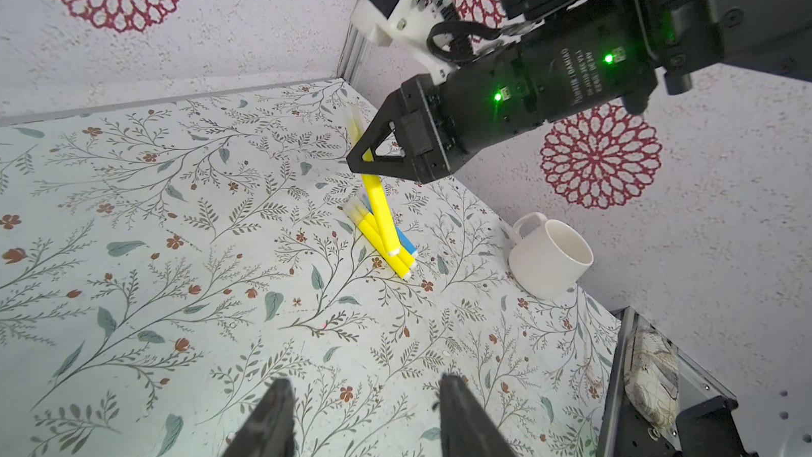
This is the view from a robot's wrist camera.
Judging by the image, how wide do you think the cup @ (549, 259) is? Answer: 5.2 inches
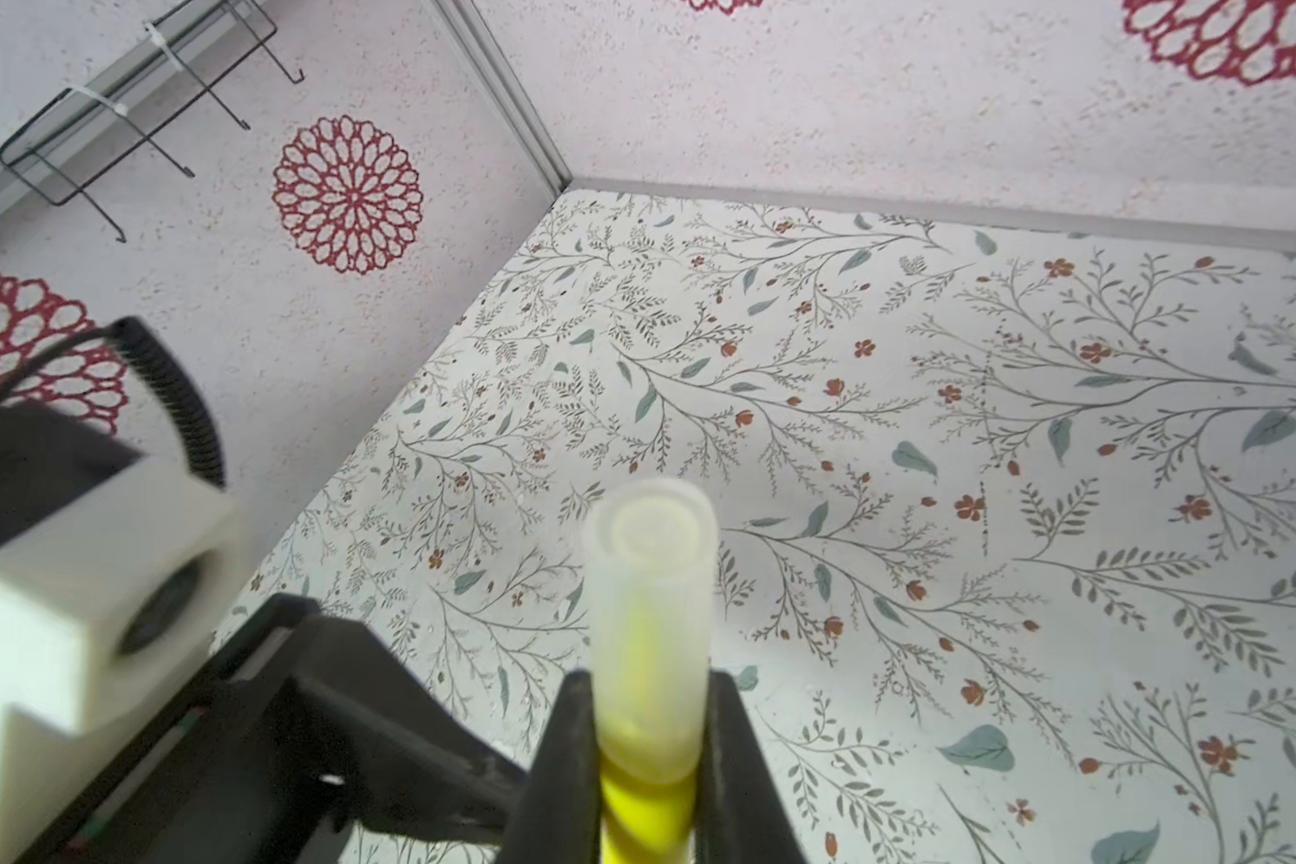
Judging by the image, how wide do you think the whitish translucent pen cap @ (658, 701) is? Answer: 0.6 inches
